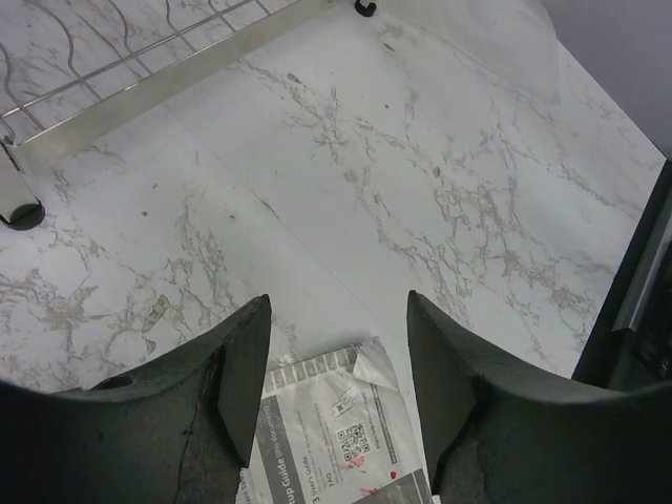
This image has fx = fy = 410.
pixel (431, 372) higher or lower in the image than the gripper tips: lower
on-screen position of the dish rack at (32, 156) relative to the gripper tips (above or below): above
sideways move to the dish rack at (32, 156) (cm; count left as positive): 16.1
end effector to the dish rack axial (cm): 9.4
